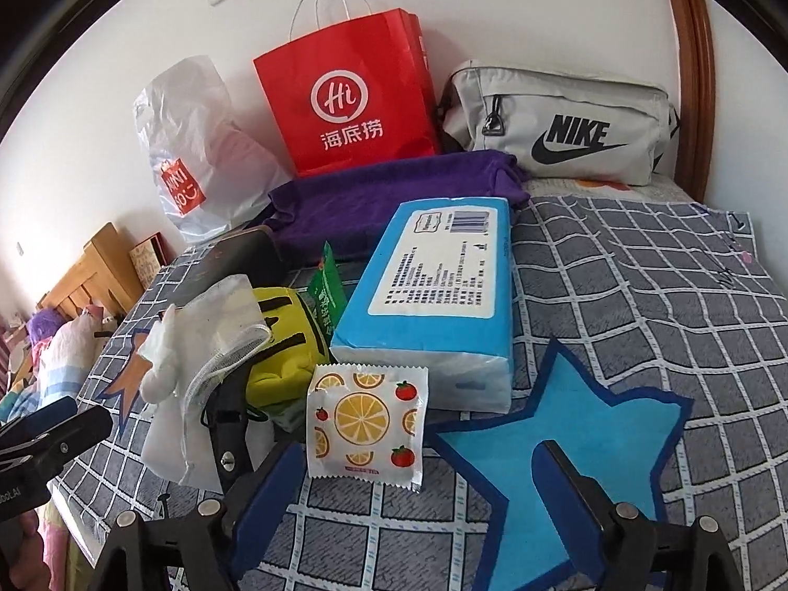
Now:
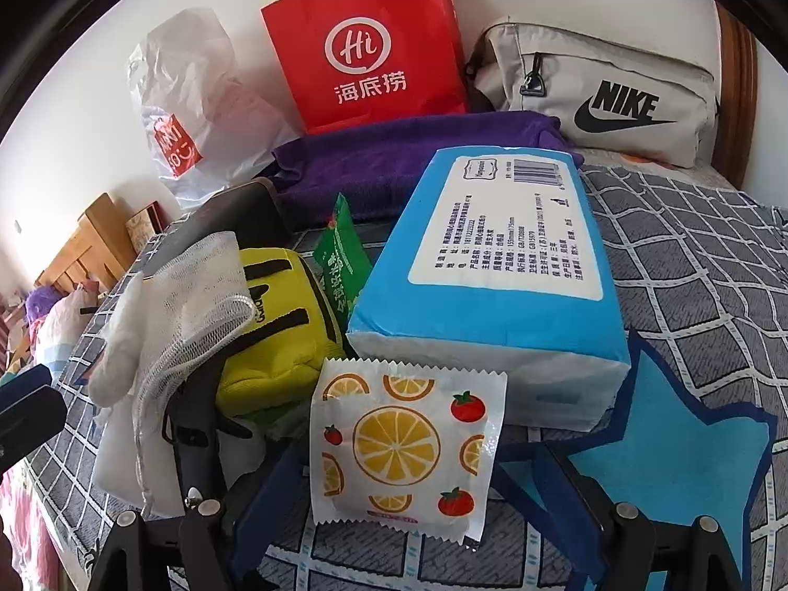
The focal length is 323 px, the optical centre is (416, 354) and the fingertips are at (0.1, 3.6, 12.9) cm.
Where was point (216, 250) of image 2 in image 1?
[235, 289]
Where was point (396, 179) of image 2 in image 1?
[370, 227]
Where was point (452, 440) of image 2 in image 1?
[397, 413]
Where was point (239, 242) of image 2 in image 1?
[251, 282]
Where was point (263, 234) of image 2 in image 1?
[268, 275]
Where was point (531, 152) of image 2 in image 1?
[471, 201]
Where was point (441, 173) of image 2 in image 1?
[399, 227]
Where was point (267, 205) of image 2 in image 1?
[270, 251]
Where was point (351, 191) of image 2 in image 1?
[335, 238]
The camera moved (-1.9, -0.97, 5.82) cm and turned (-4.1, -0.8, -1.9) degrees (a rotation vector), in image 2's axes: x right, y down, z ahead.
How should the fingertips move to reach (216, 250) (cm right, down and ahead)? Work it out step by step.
In image 1: (235, 289)
Lens distortion: too large to triangulate
Estimated depth ~ 14.4 cm
Right of the camera ~ -10.9 cm
Down from the camera ~ -5.7 cm
From the fingertips = (right, down, depth) - fingertips = (-10.9, -5.7, 14.4) - (0.1, 3.6, 12.9) = (-11.0, -9.3, 1.5) cm
Between the fingers? no
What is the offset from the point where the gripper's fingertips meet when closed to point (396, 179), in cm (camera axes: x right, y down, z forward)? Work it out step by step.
In image 1: (370, 227)
Lens distortion: too large to triangulate
Estimated depth ~ 20.5 cm
Right of the camera ~ -1.5 cm
Down from the camera ~ -12.5 cm
From the fingertips = (right, down, depth) - fingertips = (-1.5, -12.5, 20.5) - (0.1, 3.6, 12.9) = (-1.6, -16.1, 7.6) cm
Between the fingers? no
